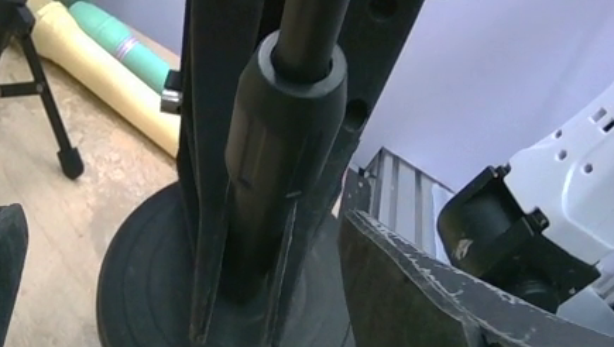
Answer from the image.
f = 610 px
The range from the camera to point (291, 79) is 0.122 metres.
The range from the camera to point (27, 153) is 0.410 metres.
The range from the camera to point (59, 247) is 0.368 metres.
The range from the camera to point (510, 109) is 0.686 metres.
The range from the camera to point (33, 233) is 0.363 metres.
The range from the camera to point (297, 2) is 0.107 metres.
